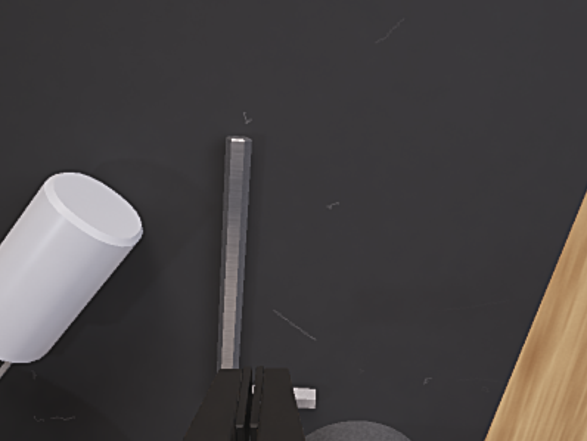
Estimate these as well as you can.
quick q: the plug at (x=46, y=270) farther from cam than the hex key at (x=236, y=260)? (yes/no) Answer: no
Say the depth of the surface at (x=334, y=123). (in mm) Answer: About 128 millimeters from the camera.
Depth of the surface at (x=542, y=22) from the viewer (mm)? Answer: Maybe 121 millimeters.
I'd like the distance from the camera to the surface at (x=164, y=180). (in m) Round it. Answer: Somewhere near 0.13 meters.
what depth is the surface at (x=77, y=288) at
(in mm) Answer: Around 116 millimeters.
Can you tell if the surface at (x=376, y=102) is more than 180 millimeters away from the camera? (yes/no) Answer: no
